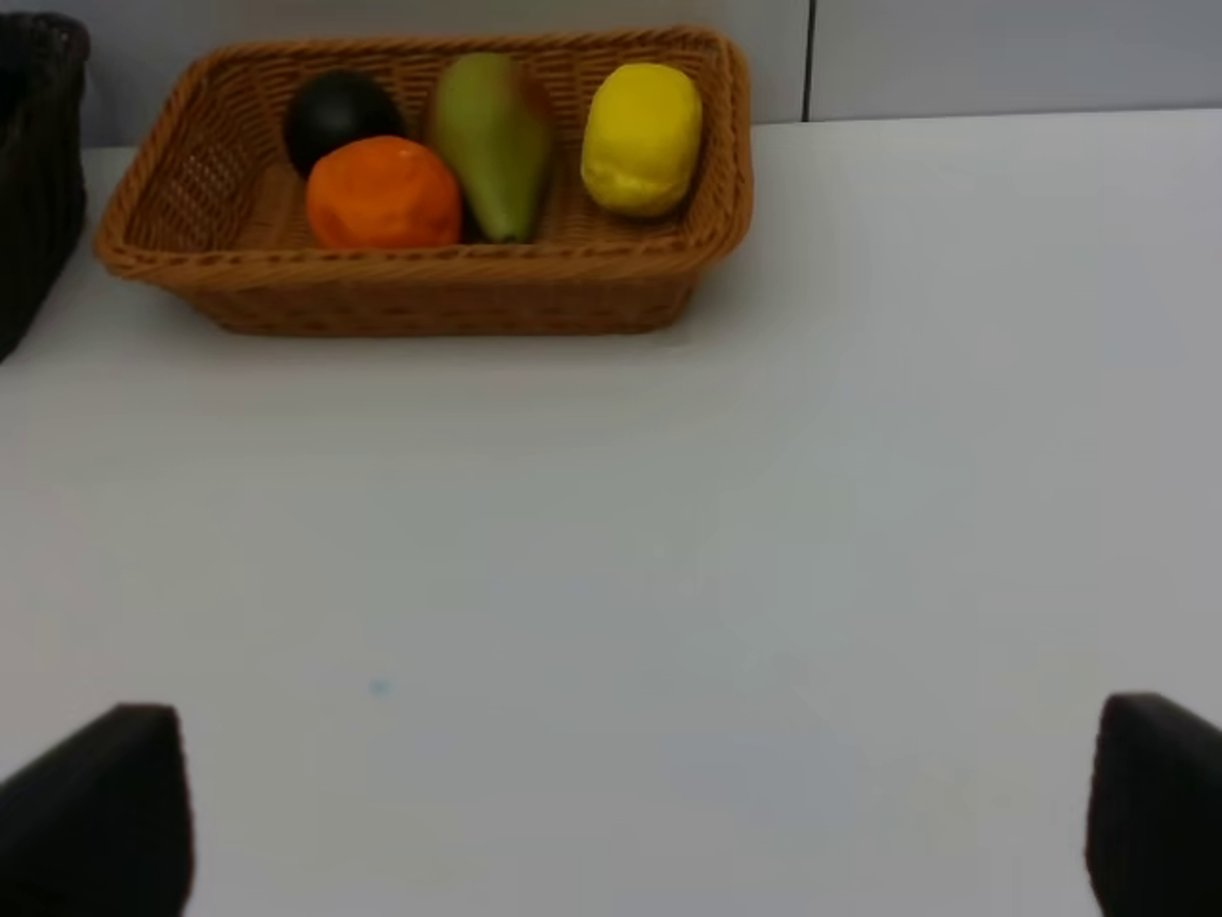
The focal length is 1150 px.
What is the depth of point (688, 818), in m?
0.39
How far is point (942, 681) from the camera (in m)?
0.42
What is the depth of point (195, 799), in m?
0.41
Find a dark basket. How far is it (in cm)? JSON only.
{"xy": [37, 155], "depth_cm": 55.2}
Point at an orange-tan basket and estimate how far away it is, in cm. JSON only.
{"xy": [442, 289], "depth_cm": 51.4}
